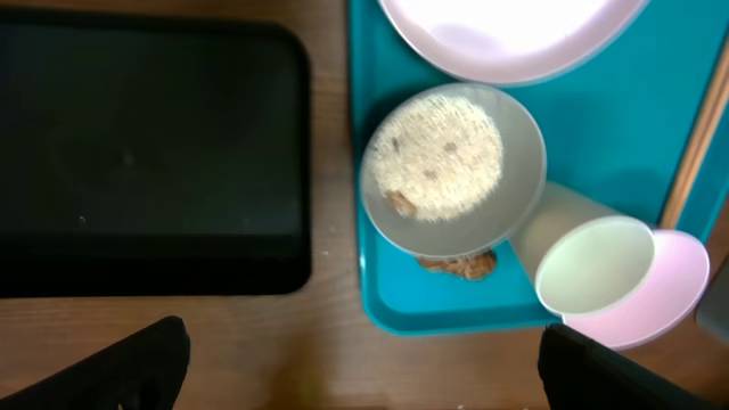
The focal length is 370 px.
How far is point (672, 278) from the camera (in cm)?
30.9
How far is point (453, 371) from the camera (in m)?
0.394
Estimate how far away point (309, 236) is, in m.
0.299
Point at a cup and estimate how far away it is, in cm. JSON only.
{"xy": [583, 245], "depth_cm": 22.4}
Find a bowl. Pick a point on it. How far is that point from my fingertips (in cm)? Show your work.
Where the fingertips would meet: at (361, 337), depth ~ 9.5 cm
Bowl: at (467, 235), depth ~ 27.5 cm
Ahead = object depth - fingertip depth = 27.5 - 9.5 = 18.0 cm
Right of the fingertips ~ 7.7 cm
Down from the fingertips ~ -1.2 cm
Straight-line distance = sqrt(ahead**2 + right**2 + down**2) = sqrt(18.0**2 + 7.7**2 + (-1.2)**2) = 19.6 cm
